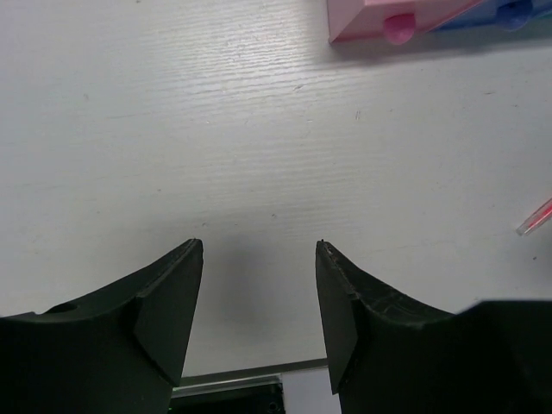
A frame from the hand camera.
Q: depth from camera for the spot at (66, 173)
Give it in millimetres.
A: 250 millimetres
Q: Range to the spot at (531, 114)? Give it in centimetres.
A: 26.2 centimetres
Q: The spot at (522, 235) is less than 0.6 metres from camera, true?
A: yes
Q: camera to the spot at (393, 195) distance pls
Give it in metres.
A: 0.269 metres
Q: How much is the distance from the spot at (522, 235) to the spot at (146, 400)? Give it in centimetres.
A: 31.6 centimetres
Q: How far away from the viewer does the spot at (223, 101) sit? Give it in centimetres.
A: 24.6 centimetres
